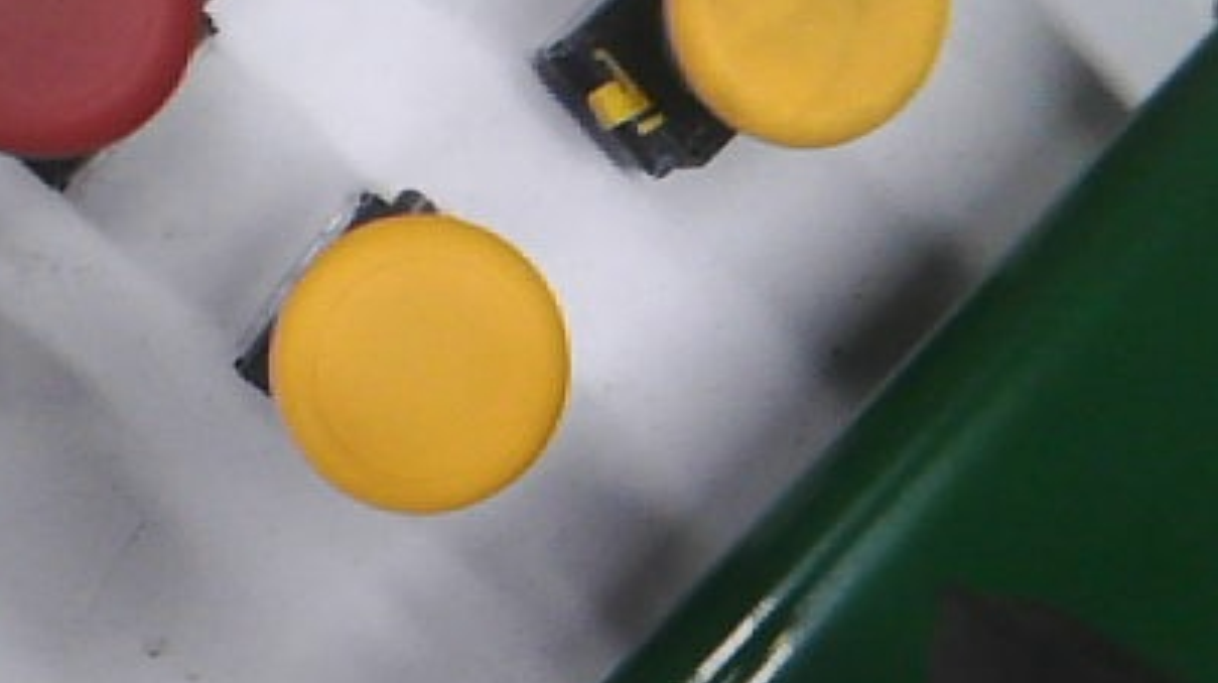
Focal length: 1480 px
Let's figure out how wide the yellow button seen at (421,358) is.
I'd put it at 1.5 in.
